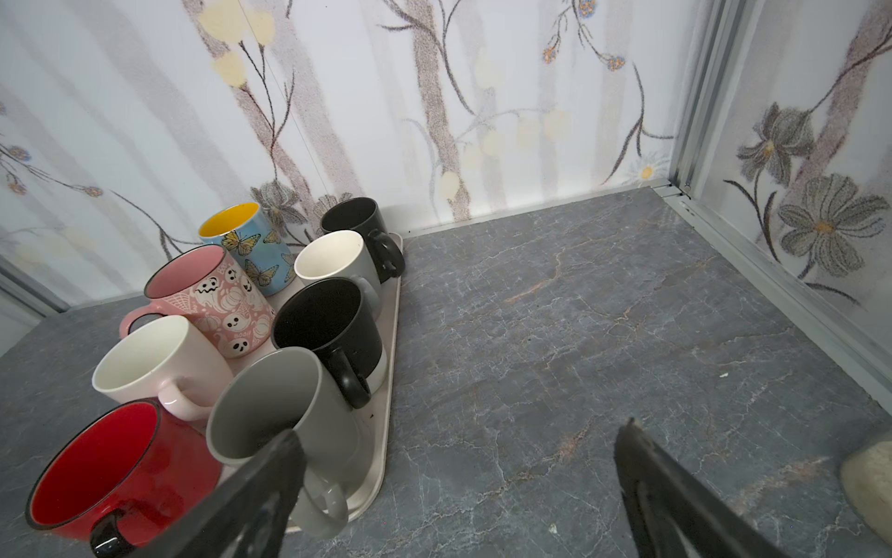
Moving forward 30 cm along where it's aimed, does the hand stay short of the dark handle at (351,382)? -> no
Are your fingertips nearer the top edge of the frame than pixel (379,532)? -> yes
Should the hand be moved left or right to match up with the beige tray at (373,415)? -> left
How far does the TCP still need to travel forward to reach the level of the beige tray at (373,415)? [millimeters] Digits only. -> 164
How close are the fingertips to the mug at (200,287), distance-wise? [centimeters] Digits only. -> 38.2
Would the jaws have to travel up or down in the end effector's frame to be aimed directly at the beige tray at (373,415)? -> down
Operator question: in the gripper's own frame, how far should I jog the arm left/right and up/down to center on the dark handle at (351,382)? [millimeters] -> 86 to the left and 109 down
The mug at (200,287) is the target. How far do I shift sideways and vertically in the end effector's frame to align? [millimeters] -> 282 to the left and 87 down
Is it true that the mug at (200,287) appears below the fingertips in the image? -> no
